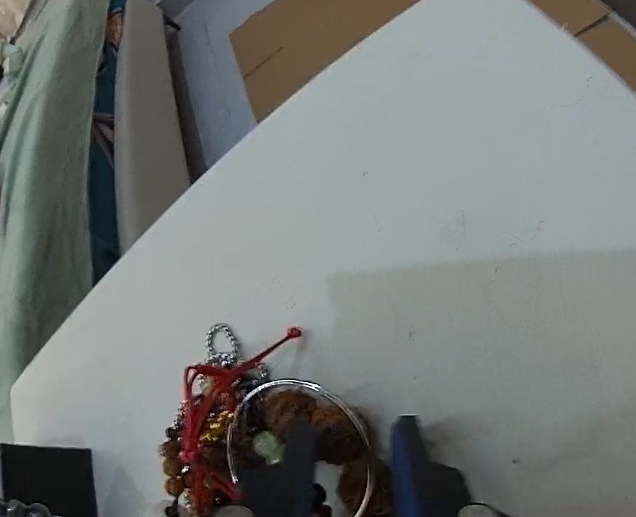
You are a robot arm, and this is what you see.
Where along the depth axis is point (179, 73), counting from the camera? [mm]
around 1176 millimeters
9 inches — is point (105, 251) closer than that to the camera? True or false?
false
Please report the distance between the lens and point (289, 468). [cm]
around 10 centimeters
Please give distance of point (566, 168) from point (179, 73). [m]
around 1.27 meters
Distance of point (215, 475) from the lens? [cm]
around 12 centimeters
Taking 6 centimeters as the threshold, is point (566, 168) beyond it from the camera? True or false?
true
